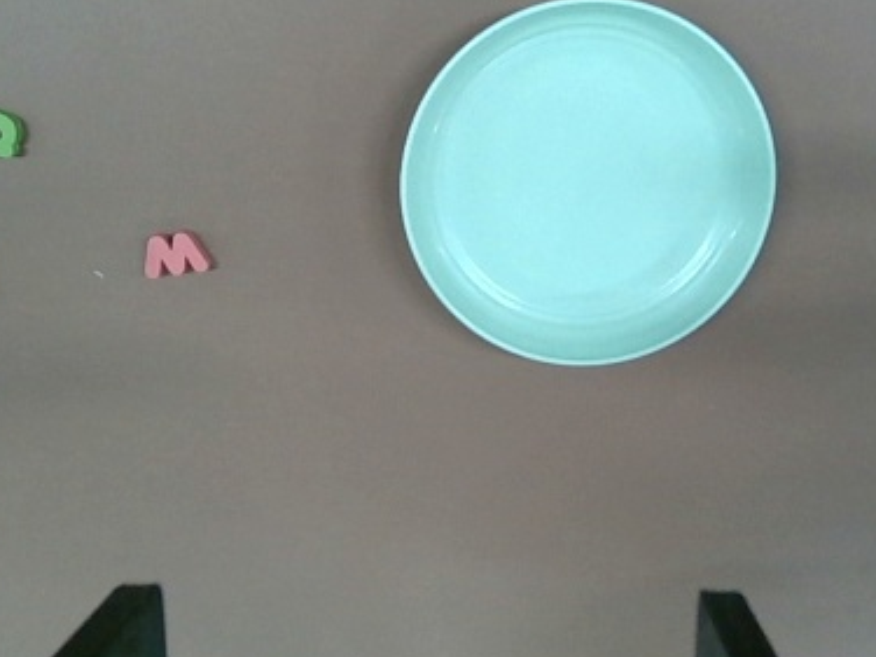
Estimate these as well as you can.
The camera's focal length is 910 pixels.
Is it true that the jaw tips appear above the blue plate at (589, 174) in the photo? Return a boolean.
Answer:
False.
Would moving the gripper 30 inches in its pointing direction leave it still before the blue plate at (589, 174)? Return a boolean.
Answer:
False
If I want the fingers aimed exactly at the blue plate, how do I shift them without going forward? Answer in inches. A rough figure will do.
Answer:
Right: 3 inches and up: 3 inches.
